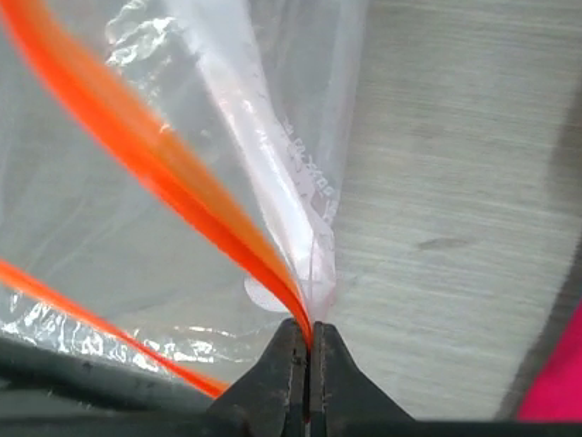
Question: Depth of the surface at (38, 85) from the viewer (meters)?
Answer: The depth is 0.418 meters.

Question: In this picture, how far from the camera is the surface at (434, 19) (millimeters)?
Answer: Roughly 331 millimeters.

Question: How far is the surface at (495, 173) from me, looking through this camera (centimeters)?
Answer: About 33.5 centimeters from the camera.

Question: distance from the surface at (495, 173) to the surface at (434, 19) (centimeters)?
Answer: They're about 9.8 centimeters apart.

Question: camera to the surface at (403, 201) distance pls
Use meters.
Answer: Roughly 0.354 meters from the viewpoint.

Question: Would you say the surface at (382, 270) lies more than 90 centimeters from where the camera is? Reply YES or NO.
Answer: NO

